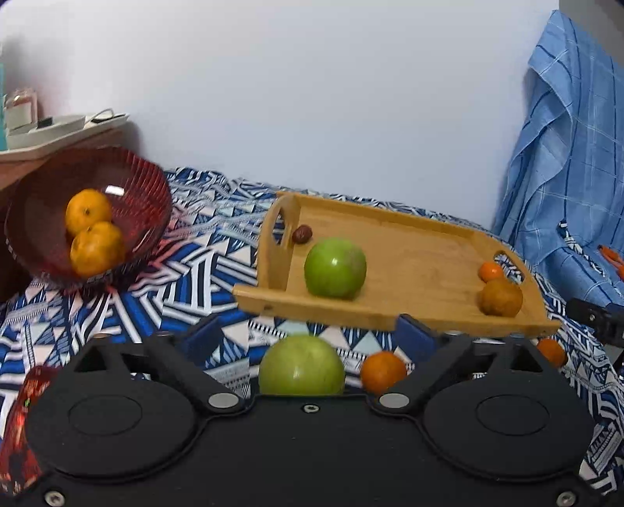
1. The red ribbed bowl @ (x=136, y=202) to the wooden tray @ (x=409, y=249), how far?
0.368 meters
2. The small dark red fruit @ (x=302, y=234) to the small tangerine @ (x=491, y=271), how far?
0.254 meters
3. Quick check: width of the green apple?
0.055 meters
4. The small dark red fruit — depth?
0.342 meters
